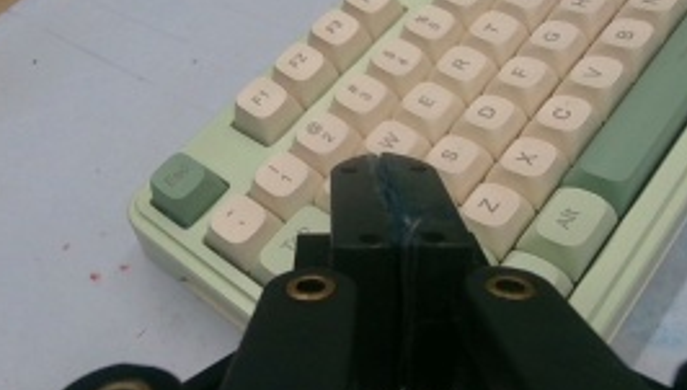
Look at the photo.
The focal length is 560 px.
Question: Which of point (215,148) or point (256,37) is the shorter distance from the camera?
Answer: Point (215,148).

Question: Point (215,148) is how far from point (256,37)?
Answer: Approx. 10.6 centimetres.

Question: Who is nearer to the camera, point (151,161) or point (347,42)?
Answer: Point (347,42).

Question: Compare the depth of point (169,293) and point (670,169). Which is farther?
Answer: Point (169,293).

